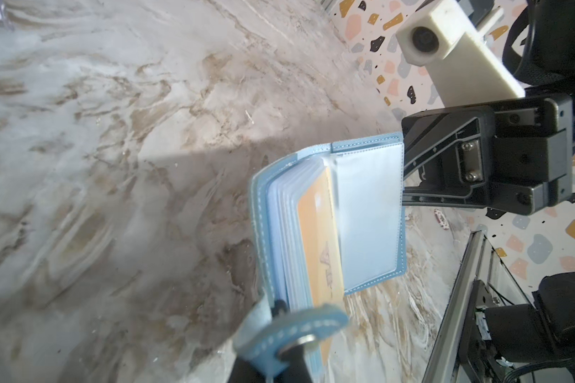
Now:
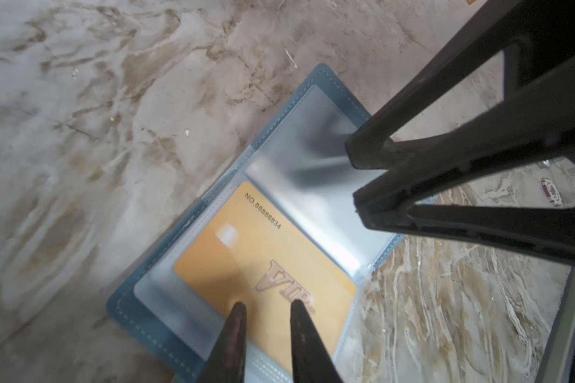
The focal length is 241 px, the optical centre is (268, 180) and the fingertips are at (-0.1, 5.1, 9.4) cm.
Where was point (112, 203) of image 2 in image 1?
[124, 210]
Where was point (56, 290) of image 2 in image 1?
[85, 268]
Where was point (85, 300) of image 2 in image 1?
[106, 276]
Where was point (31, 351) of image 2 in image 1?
[69, 308]
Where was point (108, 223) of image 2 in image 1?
[121, 224]
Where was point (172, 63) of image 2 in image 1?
[165, 117]
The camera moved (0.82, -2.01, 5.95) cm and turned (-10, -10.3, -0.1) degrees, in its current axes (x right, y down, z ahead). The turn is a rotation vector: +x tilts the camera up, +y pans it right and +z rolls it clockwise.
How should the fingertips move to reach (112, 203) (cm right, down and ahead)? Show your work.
In image 1: (124, 210)
Lens distortion: small
With the camera's turn undone = (124, 210) rotated by (10, 10.3, 0.1) degrees = (178, 167)
Parallax in x = 178 - 112 = 66 px
Pixels from centre = 178 - 268 = -90 px
Depth = (focal length * move right - pixels from centre * move ahead) / parallax = (241 * 0.82 - (-90) * 5.95) / 66 = (197.62 - (-535.5)) / 66 = 733.12 / 66 = 11.1 cm
Right of the camera = (x - centre x) * depth / focal length = (112 - 268) * 11.1 / 241 = -7.2 cm
Down from the camera = (y - centre y) * depth / focal length = (203 - 180) * 11.1 / 241 = 1.1 cm
Offset = (right, down, depth) - fingertips = (-7.2, 1.1, 11.1) - (-0.1, 5.1, 9.4) = (-7.1, -4.0, 1.7) cm
If I closed now, would that point be between the fingertips? no
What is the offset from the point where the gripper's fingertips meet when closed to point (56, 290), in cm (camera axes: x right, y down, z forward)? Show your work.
In image 1: (85, 268)
Lens distortion: small
With the camera's turn undone = (85, 268) rotated by (10, 10.3, 0.1) degrees = (152, 216)
Parallax in x = 152 - 56 = 96 px
Pixels from centre = 152 - 268 = -116 px
Depth = (focal length * move right - pixels from centre * move ahead) / parallax = (241 * 0.82 - (-116) * 5.95) / 96 = (197.62 - (-690.2)) / 96 = 887.82 / 96 = 9.2 cm
Right of the camera: about -8.2 cm
Down from the camera: about 3.9 cm
Offset = (right, down, depth) - fingertips = (-8.2, 3.9, 9.2) - (-0.1, 5.1, 9.4) = (-8.1, -1.2, -0.2) cm
If I closed now, would that point be between the fingertips? no
